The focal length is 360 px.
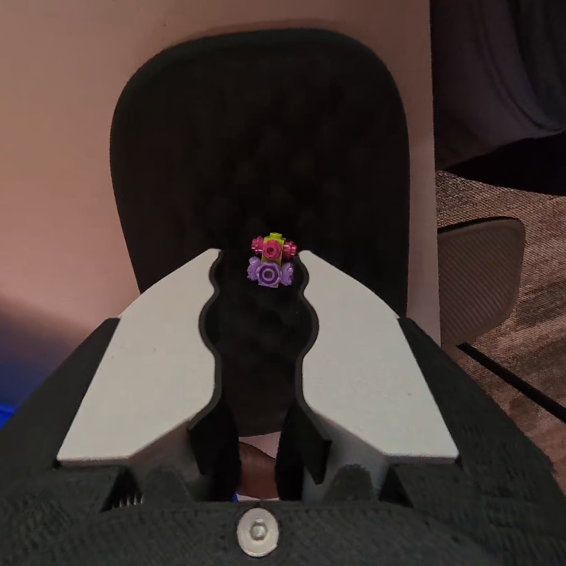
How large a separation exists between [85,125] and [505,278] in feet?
0.985

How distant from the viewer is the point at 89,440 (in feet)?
0.207

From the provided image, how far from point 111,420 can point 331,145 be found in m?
0.127

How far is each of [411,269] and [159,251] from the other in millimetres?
132

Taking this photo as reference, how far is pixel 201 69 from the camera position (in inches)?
5.04

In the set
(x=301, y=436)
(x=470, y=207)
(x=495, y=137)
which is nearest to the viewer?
(x=301, y=436)

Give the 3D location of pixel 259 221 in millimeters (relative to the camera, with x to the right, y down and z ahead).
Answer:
(-10, -25, 150)

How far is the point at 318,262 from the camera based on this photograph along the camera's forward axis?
118 millimetres

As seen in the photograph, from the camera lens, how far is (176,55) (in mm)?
125

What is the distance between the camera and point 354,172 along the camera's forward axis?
6.11 inches

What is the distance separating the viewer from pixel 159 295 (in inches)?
3.94

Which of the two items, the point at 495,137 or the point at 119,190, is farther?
the point at 495,137

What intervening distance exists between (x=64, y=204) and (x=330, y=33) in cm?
12.5

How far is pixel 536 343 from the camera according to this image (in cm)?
135.3

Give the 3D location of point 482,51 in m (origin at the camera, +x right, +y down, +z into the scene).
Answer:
(0.104, -0.121, 0.196)

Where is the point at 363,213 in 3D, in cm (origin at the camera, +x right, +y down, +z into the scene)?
(3.5, -3.1, 16.2)

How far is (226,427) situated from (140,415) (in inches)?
4.62

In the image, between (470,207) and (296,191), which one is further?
(470,207)

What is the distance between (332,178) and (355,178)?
11 millimetres

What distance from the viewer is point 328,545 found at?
4.8 centimetres

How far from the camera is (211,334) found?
0.101 meters

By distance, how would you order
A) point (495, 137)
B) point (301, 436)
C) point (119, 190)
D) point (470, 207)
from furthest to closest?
point (470, 207) > point (495, 137) > point (119, 190) > point (301, 436)
